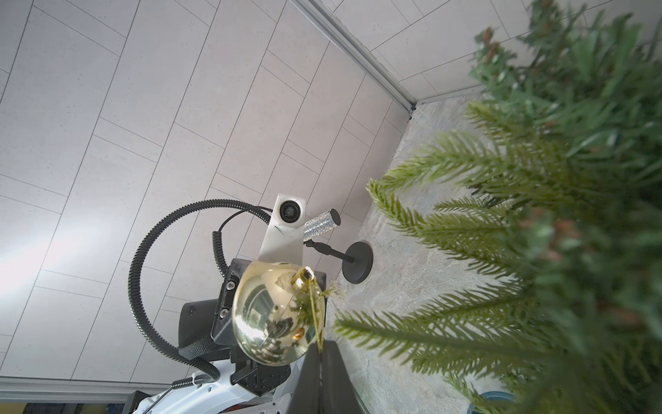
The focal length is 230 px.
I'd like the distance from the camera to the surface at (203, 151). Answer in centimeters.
58.5 centimetres
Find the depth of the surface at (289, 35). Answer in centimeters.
58.1 centimetres
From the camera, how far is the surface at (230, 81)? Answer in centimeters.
56.7 centimetres
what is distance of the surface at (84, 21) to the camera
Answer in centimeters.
45.6 centimetres
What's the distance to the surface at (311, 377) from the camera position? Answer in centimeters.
7.2 centimetres
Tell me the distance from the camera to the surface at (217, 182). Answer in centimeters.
61.5 centimetres
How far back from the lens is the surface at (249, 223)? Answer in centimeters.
67.4 centimetres
